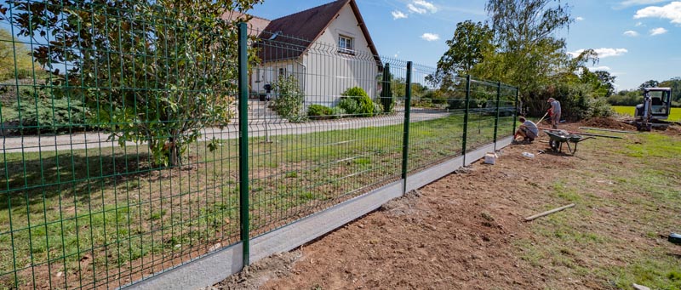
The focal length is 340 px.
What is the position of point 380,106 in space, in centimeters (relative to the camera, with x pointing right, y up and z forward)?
(55, 53, 472)

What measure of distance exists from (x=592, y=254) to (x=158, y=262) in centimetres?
419

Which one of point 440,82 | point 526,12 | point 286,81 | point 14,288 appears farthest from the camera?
point 526,12

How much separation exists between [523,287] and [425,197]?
239 centimetres

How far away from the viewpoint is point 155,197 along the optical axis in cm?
457

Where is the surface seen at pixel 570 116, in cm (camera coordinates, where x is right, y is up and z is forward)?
(1445, 182, 2139)

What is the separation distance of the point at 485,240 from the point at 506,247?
0.23 m

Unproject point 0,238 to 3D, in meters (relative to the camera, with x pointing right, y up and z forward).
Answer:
(-3.17, -0.87, 3.17)

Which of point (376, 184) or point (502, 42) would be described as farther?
point (502, 42)

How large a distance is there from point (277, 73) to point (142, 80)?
300 cm

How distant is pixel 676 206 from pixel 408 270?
4.79 meters

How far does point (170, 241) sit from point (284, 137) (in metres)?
6.06

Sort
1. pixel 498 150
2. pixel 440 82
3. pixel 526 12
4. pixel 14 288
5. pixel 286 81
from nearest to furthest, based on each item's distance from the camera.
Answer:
1. pixel 14 288
2. pixel 286 81
3. pixel 440 82
4. pixel 498 150
5. pixel 526 12

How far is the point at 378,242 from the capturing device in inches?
146

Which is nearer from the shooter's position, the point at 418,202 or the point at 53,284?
the point at 53,284

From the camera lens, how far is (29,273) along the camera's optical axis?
2742 mm

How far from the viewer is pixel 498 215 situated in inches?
178

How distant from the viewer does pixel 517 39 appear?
70.1ft

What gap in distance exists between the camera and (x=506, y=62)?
805 inches

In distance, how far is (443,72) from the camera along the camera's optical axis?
21.9ft

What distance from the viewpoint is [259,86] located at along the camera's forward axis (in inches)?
132

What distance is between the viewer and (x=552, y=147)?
1002 centimetres
